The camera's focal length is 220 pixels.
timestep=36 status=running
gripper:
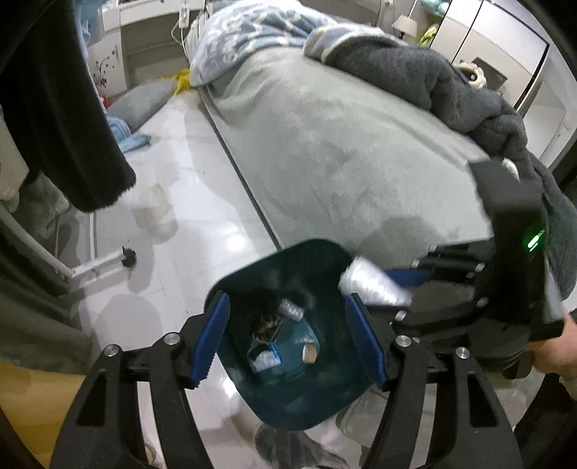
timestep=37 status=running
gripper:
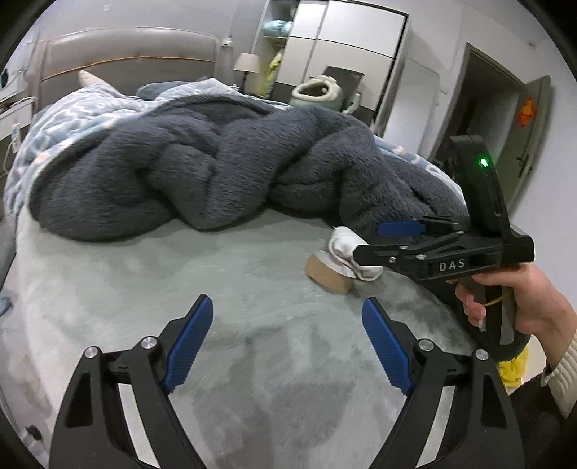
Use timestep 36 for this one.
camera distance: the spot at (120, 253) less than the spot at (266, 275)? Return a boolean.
false

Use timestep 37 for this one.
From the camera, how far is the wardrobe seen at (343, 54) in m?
~1.46 m

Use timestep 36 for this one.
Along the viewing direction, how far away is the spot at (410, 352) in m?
~0.07 m

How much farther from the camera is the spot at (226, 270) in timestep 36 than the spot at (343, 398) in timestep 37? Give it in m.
0.42 m

